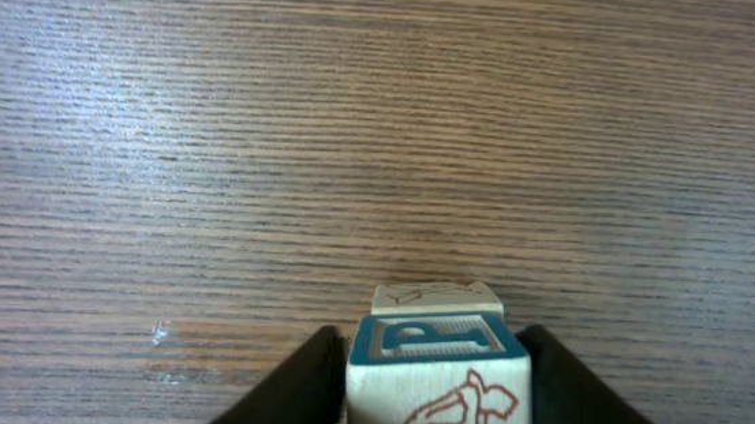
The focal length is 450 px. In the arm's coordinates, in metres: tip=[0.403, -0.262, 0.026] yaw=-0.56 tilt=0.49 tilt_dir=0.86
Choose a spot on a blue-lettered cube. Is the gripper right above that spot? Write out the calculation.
Blue-lettered cube: pixel (437, 363)
Spot straight below the gripper: (432, 349)
Gap right in the picture ≈ -0.001 m
Gap up in the picture ≈ 0.006 m (measured parallel to the ground, though from here the point appears below the landing spot)
Picture right, in the arm's axes = (cos(yaw), sin(yaw)) = (cos(-0.56), sin(-0.56)) = (0.847, -0.531)
Picture up, in the arm's axes = (-sin(yaw), cos(yaw)) = (0.531, 0.847)
Move = gap right · picture right + gap up · picture up = -0.001 · (0.847, -0.531) + 0.006 · (0.531, 0.847) = (0.002, 0.006) m
New position = tip + move = (0.403, -0.262) + (0.002, 0.006) = (0.405, -0.256) m
Distance to move = √(0.002² + 0.006²) = 0.006 m
Lined up (within 0.02 m)? 0.006 < 0.02, so yes
